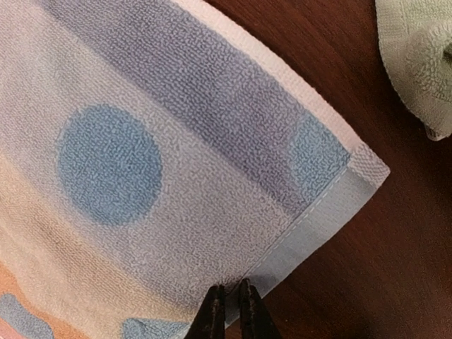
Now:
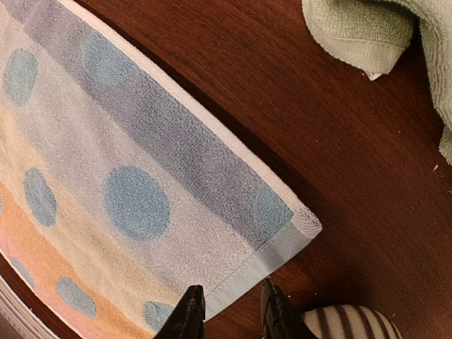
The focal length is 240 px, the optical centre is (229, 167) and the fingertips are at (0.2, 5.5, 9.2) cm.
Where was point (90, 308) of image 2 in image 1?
[46, 335]
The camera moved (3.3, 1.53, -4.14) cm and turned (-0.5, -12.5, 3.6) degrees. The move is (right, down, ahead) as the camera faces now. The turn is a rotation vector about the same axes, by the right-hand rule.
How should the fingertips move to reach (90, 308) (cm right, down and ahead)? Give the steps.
Same point in image 1: (46, 335)
Lens distortion: too large to triangulate
Estimated depth ≈ 16.2 cm
Right of the camera ≈ -12.3 cm
Down from the camera ≈ 12.4 cm
From the fingertips = (right, down, depth) − fingertips = (-12.3, 12.4, 16.2) − (0.2, 5.5, 9.2) = (-12.5, 6.9, 7.0) cm
Would the fingertips close on that exact spot? no
